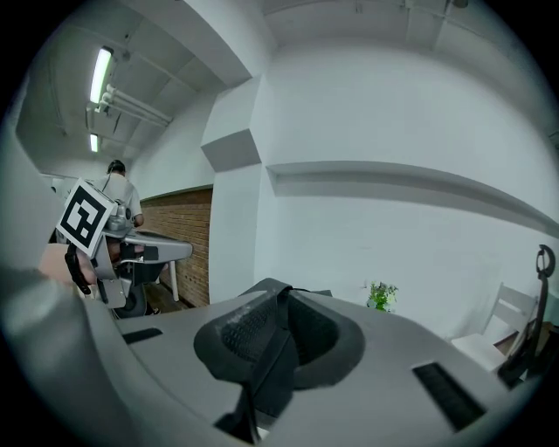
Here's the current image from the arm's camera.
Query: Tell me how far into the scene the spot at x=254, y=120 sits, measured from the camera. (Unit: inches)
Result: 24.4 inches
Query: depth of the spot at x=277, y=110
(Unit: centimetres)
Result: 75.6 centimetres
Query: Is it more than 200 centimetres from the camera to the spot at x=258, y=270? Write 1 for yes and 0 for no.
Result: 0
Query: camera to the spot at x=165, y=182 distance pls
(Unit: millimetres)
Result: 1433 millimetres
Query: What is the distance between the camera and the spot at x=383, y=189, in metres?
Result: 0.636 metres
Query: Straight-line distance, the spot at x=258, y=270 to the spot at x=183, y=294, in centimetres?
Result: 165.8 centimetres
